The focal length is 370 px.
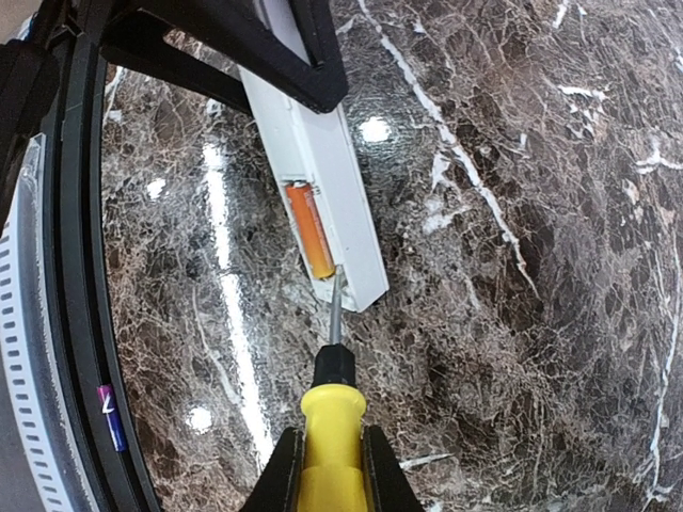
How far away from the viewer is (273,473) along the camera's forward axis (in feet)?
0.225

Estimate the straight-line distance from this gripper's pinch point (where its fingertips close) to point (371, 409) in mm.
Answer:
89

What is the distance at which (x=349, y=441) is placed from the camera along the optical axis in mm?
84

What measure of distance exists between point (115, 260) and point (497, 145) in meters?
0.232

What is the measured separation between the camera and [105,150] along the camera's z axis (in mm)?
204

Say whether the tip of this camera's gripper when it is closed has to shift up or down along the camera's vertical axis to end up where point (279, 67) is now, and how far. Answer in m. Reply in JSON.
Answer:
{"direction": "up", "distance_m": 0.109}

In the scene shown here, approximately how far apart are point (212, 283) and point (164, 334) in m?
0.042

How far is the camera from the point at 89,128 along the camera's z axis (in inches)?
8.14

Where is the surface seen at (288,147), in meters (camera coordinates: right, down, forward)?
(-0.015, -0.039, 0.127)

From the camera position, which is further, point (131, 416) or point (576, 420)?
point (131, 416)

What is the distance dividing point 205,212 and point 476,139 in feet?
0.509

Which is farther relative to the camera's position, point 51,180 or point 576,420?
point 51,180

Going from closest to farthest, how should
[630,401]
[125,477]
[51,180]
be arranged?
[630,401], [125,477], [51,180]

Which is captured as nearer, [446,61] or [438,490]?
[438,490]

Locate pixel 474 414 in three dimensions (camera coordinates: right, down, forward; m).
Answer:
(0.075, 0.083, 0.171)

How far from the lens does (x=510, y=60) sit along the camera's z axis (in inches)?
7.34

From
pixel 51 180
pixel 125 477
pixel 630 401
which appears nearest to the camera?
pixel 630 401

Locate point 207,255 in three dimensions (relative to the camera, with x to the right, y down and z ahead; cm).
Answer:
(-6.7, -0.1, 19.0)

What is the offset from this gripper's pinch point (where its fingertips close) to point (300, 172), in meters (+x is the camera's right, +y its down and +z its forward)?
(-0.012, -0.083, 0.037)

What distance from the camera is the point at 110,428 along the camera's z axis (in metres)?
0.182

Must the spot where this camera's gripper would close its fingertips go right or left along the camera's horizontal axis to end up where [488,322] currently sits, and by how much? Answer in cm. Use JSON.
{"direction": "right", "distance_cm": 8.0}

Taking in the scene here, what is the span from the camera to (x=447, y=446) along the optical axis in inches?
6.72

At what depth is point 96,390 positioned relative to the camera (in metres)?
0.188

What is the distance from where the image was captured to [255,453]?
0.586ft

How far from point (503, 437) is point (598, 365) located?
70 mm

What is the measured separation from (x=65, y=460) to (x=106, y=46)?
0.856ft

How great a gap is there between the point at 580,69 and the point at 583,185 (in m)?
0.084
